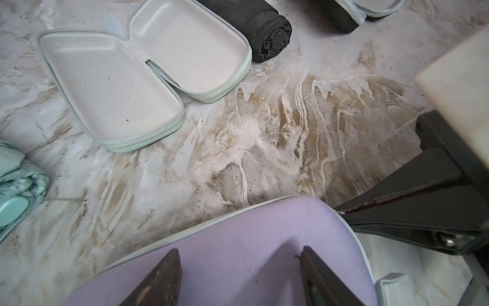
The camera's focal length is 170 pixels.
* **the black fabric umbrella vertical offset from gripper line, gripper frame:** 14 cm up.
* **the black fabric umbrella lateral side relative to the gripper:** Right.
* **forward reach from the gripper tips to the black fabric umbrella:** 19 cm.
